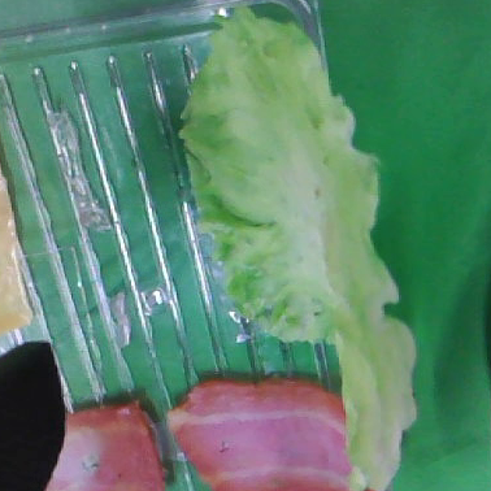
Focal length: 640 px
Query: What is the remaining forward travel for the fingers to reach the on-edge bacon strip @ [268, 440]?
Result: The fingertips would come level with the on-edge bacon strip @ [268, 440] after a forward move of 7.5 cm.
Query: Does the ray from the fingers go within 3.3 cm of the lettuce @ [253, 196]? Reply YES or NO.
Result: YES
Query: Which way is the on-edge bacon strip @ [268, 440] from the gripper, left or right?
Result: In this image, the on-edge bacon strip @ [268, 440] sits on the gripper's left.
